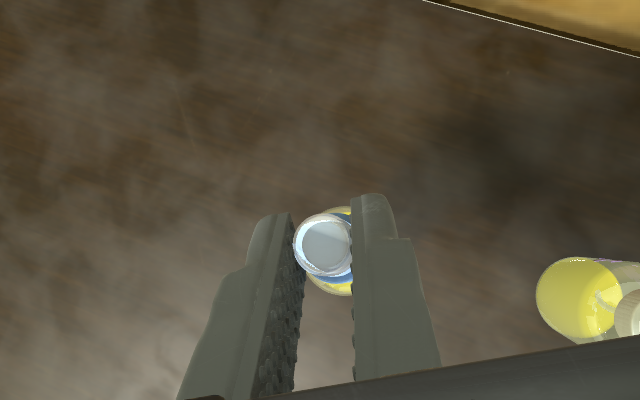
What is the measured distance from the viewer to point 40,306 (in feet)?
0.99

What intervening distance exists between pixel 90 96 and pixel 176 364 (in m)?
0.16

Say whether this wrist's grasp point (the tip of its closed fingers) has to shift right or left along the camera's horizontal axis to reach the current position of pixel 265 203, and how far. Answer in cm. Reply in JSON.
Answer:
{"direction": "left", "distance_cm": 3.2}

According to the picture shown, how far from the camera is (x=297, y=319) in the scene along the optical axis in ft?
0.43

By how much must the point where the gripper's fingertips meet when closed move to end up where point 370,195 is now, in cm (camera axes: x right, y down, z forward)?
(1.2, -1.1, -0.9)

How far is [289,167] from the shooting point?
0.929ft

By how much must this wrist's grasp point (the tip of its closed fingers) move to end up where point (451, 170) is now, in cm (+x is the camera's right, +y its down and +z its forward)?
(6.5, -2.5, 11.3)

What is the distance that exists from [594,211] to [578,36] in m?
0.10

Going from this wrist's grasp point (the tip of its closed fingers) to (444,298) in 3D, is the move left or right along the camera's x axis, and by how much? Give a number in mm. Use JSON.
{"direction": "right", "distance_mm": 60}

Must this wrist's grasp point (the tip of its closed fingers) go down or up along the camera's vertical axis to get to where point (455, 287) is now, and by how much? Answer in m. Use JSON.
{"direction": "down", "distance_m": 0.034}

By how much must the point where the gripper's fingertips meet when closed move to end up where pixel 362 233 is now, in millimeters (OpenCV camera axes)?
(8, -2, -27)

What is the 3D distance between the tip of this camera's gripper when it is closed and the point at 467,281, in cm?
13.3

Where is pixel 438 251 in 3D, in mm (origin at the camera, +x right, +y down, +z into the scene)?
(60, 26, 267)

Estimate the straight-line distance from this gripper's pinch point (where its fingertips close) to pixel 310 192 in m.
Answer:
0.12

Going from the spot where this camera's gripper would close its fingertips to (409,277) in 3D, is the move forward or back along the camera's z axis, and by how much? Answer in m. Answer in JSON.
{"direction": "back", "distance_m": 0.049}

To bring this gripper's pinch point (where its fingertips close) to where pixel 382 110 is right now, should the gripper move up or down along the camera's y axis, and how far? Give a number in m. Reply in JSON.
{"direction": "up", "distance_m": 0.057}

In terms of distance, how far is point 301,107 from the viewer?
0.28m

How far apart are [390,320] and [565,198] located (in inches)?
7.76

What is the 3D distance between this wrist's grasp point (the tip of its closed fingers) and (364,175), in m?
0.12

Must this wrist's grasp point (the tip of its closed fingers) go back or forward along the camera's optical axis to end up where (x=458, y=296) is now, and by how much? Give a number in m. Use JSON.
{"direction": "forward", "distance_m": 0.108}
